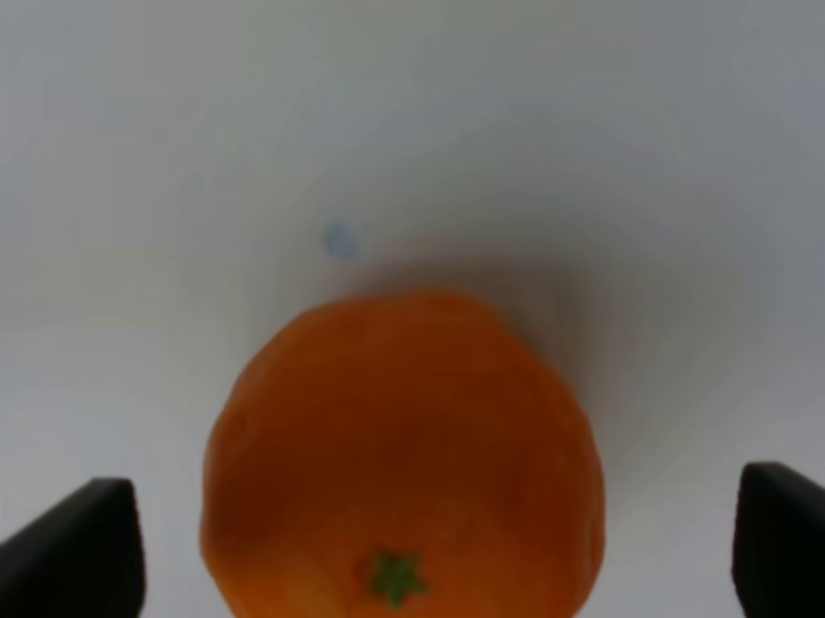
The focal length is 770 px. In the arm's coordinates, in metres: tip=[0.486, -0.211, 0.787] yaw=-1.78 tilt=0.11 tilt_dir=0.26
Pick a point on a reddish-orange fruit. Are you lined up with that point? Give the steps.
Reddish-orange fruit: pixel (402, 469)
Where the gripper would land: (440, 513)
Gap right in the image ~ -0.005 m
Gap up in the image ~ 0.006 m
Image right, in the arm's axes = (cos(yaw), sin(yaw)) = (cos(-1.78), sin(-1.78)) = (-0.208, -0.978)
Image up, in the arm's axes = (-sin(yaw), cos(yaw)) = (0.978, -0.208)
Move = gap right * image right + gap up * image up = -0.005 * (-0.208, -0.978) + 0.006 * (0.978, -0.208) = (0.007, 0.004) m
Target = tip + move = (0.486, -0.211) + (0.007, 0.004) = (0.493, -0.207) m
Distance to move = sqrt(0.007**2 + 0.004**2) = 0.008 m
Lined up (within 0.02 m)? 0.008 < 0.02, so yes
